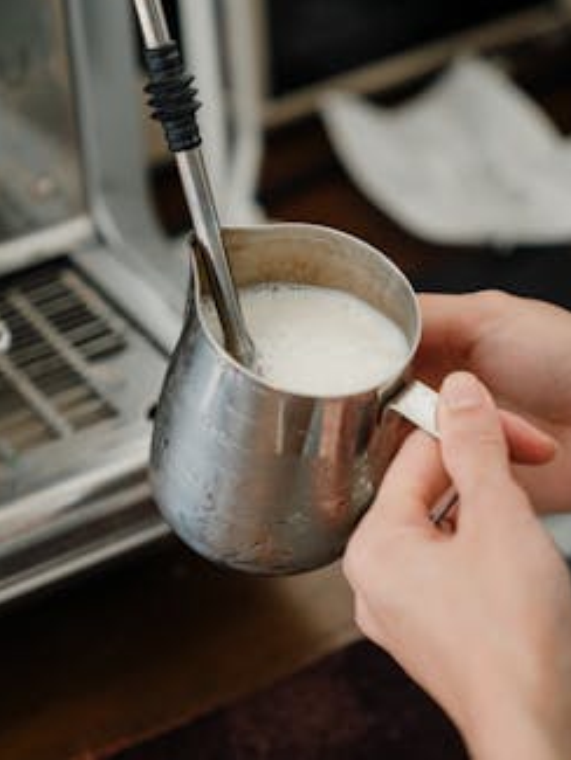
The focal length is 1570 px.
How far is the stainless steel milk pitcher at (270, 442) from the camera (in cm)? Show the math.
Endpoints: (285, 224), (285, 574)
True size ~ 12.7 cm
Apparent size = 574 - 224 = 350 px
Distance = focal length * true size / apparent size = 1570 * 12.7 / 350 = 57.0 cm
